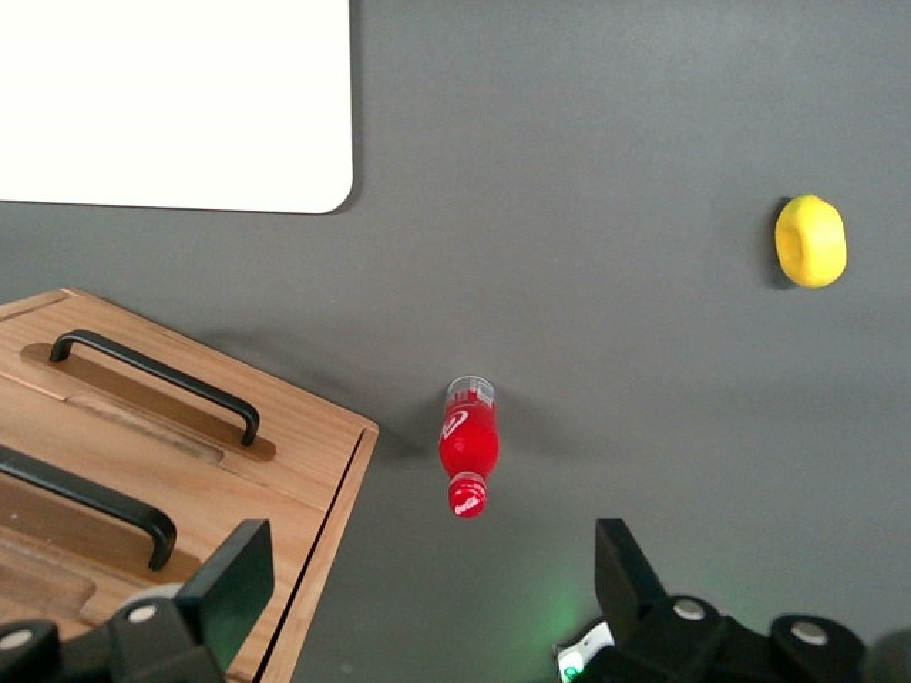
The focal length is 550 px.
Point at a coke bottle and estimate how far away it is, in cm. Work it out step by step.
Pixel: (469, 454)
Edge pixels: (439, 447), (500, 447)
Size in pixels = 500 - 439 = 61 px
Real size ~ 5.3 cm
Distance = focal length * real size / size in pixels = 550 * 5.3 / 61 = 47.8 cm
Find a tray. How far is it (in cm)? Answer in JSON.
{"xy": [171, 100], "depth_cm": 47.9}
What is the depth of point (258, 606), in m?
0.130
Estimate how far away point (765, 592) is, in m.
0.663
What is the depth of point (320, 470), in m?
0.466
